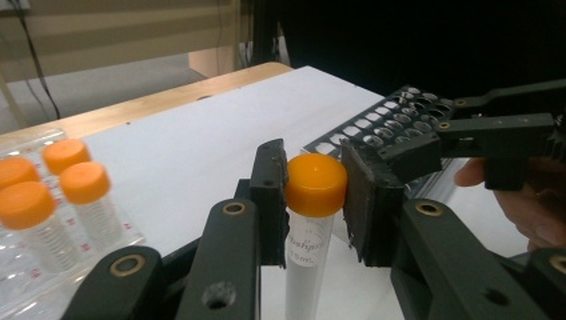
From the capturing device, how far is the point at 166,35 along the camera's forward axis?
1.48 meters

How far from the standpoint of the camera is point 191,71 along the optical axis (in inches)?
87.49

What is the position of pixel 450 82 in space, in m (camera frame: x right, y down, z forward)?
(0.559, -0.261, 0.960)

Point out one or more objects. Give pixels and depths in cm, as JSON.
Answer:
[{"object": "orange screw cap", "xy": [314, 200], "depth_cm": 9.5}]

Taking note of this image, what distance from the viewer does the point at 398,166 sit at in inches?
6.16

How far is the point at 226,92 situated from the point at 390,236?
45.8 centimetres

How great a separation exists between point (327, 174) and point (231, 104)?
0.39 m

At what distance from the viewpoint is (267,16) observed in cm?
142.8

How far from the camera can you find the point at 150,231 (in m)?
0.26

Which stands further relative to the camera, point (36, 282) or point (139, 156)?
point (139, 156)

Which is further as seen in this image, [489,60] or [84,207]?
[489,60]

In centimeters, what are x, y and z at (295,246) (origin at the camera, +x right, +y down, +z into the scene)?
(0.5, 3.4, 11.4)

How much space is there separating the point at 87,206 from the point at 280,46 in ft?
5.12

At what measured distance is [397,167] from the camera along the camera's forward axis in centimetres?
15.7

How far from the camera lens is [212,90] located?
1.799ft

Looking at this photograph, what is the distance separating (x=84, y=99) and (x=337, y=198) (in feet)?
6.88

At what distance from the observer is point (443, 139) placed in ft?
0.52

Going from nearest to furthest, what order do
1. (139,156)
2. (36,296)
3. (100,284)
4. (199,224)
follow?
1. (100,284)
2. (36,296)
3. (199,224)
4. (139,156)
